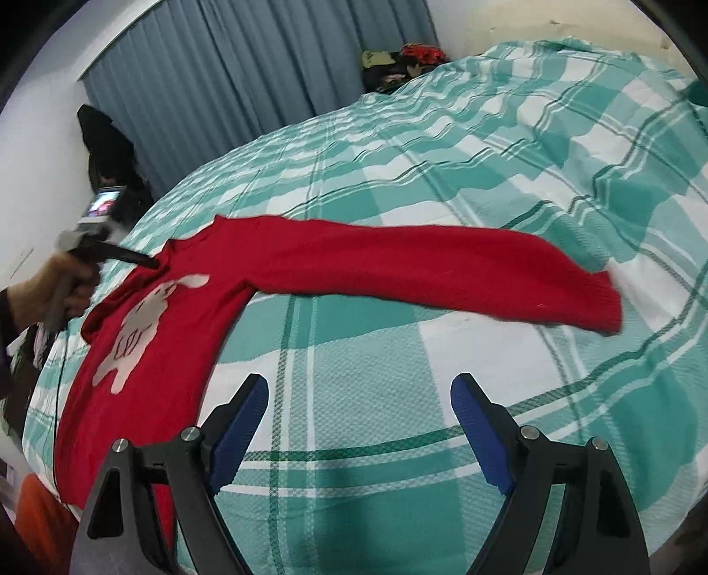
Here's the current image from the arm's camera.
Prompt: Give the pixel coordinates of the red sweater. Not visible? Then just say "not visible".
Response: x=275, y=265

